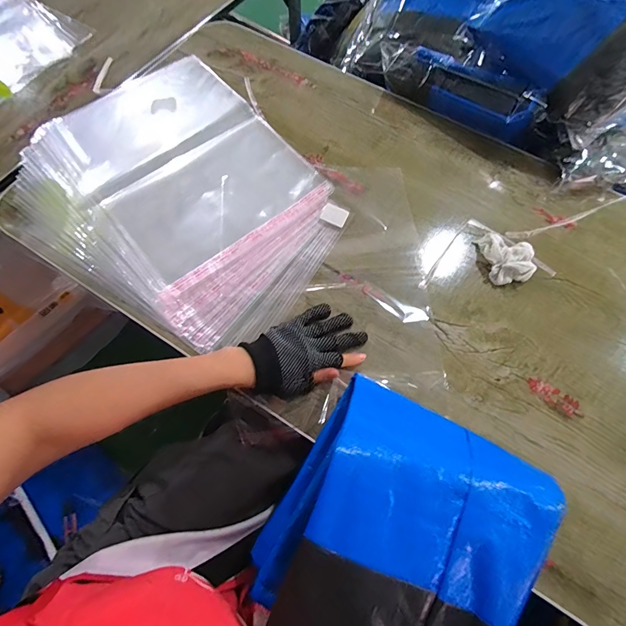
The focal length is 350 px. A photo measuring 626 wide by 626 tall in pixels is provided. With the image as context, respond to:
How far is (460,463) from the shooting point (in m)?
0.353

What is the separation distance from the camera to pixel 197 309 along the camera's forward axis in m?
0.505

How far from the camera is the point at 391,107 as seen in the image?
25.38 inches

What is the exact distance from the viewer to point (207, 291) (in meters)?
0.513

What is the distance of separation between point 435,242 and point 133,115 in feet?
1.890

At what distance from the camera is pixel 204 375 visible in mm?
404

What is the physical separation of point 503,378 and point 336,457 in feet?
0.906

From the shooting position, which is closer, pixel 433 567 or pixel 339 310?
pixel 433 567

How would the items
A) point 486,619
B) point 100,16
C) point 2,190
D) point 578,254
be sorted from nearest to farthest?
point 486,619
point 578,254
point 2,190
point 100,16

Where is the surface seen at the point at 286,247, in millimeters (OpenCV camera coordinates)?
(-40, -100, 541)

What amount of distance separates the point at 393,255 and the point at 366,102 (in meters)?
0.323

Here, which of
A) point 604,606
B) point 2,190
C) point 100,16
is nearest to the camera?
point 604,606

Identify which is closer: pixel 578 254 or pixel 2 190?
pixel 578 254

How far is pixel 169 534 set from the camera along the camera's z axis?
0.433 metres

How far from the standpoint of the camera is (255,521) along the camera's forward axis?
1.540 feet

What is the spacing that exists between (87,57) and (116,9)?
152 millimetres

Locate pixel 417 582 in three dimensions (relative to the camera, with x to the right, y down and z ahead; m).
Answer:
(0.092, 0.234, 0.305)

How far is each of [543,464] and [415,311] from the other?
243mm

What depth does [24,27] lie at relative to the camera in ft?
2.364

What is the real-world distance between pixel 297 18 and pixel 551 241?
3.399 ft

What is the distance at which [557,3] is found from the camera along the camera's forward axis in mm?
509

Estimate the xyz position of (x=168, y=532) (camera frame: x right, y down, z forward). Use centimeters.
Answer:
(-17.6, 26.9, 43.5)

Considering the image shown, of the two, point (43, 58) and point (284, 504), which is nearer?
point (284, 504)
